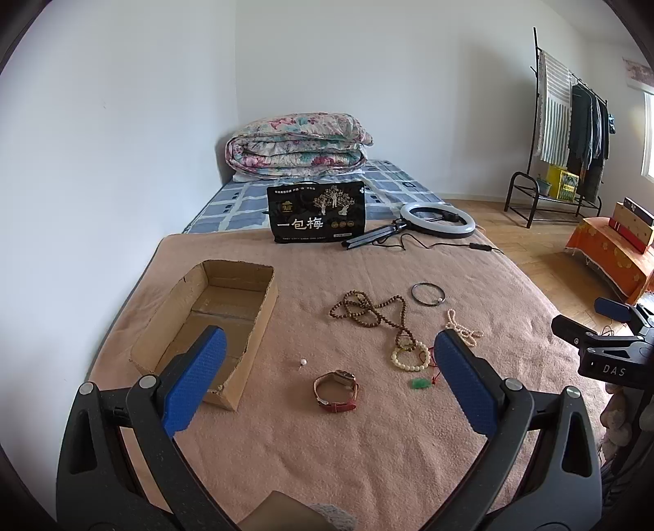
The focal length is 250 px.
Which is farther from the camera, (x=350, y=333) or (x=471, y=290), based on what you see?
(x=471, y=290)

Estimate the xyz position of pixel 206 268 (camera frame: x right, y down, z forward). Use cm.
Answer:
(-24.3, 2.1, 46.6)

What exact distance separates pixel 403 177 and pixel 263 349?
1.18 meters

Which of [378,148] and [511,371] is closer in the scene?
[511,371]

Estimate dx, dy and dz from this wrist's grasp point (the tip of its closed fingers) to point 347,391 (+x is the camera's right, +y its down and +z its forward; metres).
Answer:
(0.027, 0.145, 0.176)

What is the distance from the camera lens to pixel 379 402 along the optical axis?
0.29 meters

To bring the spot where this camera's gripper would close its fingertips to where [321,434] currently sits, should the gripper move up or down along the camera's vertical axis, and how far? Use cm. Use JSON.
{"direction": "down", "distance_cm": 18.2}

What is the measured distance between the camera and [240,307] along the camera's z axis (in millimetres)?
433

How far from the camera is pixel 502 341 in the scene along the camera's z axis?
1.148ft

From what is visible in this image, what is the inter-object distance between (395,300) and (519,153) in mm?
2280

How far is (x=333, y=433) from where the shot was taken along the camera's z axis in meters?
0.25

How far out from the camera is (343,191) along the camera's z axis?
587mm

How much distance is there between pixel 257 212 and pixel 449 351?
2.695 feet

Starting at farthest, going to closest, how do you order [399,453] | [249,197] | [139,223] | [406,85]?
[406,85] → [249,197] → [139,223] → [399,453]

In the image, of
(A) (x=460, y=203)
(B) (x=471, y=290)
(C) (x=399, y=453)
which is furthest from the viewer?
(A) (x=460, y=203)

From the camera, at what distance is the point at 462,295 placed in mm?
458

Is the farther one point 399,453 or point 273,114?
point 273,114

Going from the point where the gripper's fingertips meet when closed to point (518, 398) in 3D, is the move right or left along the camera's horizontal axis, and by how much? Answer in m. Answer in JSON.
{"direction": "right", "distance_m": 0.063}

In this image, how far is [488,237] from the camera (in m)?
1.36

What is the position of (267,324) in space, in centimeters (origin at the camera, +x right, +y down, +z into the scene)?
(-10.3, 11.3, 41.2)

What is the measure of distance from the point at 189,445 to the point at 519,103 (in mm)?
2735

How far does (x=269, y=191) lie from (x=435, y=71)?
5.543 feet

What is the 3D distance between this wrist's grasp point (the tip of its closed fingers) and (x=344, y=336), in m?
0.28

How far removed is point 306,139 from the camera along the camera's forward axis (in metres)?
1.14

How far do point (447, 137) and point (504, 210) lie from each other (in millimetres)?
796

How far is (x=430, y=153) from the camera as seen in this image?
168.7 centimetres

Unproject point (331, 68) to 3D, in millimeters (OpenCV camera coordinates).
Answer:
(24, -1246, 1317)
